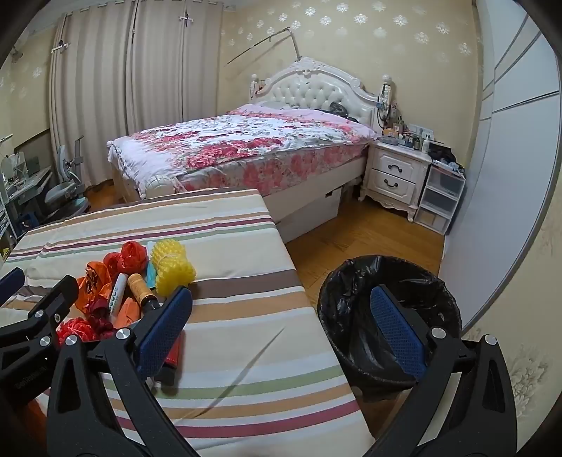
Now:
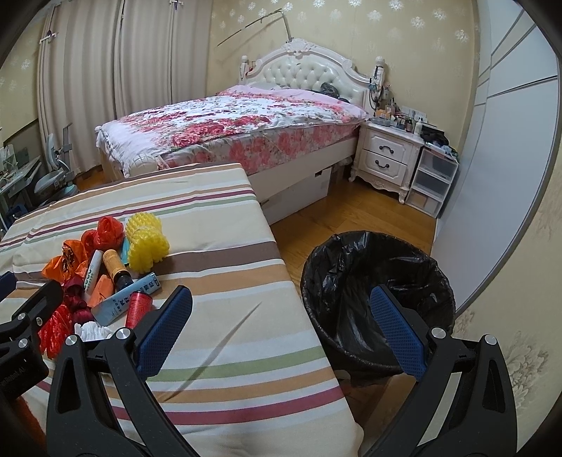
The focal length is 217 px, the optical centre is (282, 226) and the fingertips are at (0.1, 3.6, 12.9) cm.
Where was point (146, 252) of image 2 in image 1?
[173, 279]
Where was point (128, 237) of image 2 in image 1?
[154, 263]
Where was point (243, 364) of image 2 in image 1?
[268, 382]
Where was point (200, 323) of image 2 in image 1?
[228, 345]
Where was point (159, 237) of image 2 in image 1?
[187, 265]
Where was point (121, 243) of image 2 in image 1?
[145, 267]
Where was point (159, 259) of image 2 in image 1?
[185, 285]
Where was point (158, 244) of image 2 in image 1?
[185, 272]
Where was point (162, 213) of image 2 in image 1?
[184, 238]
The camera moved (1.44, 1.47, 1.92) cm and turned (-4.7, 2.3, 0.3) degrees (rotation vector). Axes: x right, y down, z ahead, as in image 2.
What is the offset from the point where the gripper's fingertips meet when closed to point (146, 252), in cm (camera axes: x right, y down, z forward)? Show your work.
In image 1: (173, 279)
Lens distortion: too large to triangulate
Estimated depth ≈ 19.4 cm
Right of the camera ≈ -14.3 cm
Down from the camera ≈ 2.7 cm
Offset = (right, down, depth) − fingertips = (-14.3, 2.7, 19.4) − (0.1, 3.6, 12.9) = (-14.4, -0.9, 6.5) cm
Would closing now pinch that exact spot? no
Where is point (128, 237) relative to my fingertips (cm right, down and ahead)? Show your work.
In image 1: (154, 263)
Lens distortion: too large to triangulate
Estimated depth ≈ 20.9 cm
Right of the camera ≈ -18.2 cm
Down from the camera ≈ 1.3 cm
Offset = (right, down, depth) − fingertips = (-18.2, 1.3, 20.9) − (0.1, 3.6, 12.9) = (-18.3, -2.3, 8.0) cm
Would closing now pinch that exact spot? no
